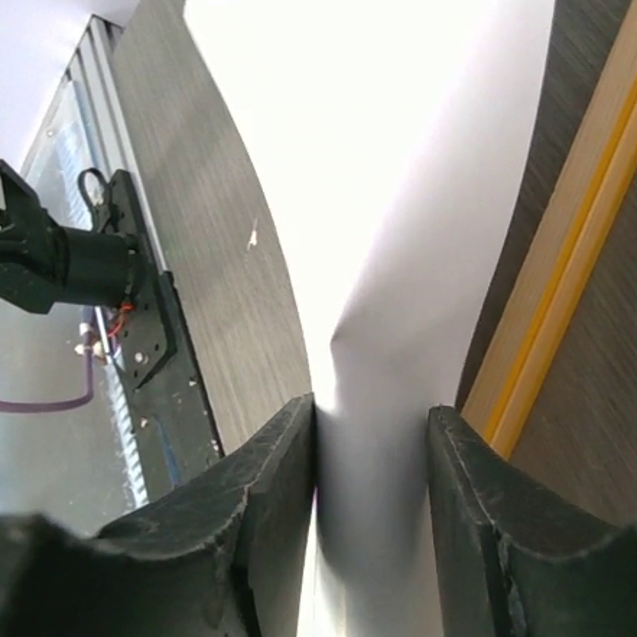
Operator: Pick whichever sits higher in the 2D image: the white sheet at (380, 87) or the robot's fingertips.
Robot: The white sheet at (380, 87) is higher in the 2D image.
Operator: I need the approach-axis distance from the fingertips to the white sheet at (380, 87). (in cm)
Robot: The white sheet at (380, 87) is 9.1 cm ahead.
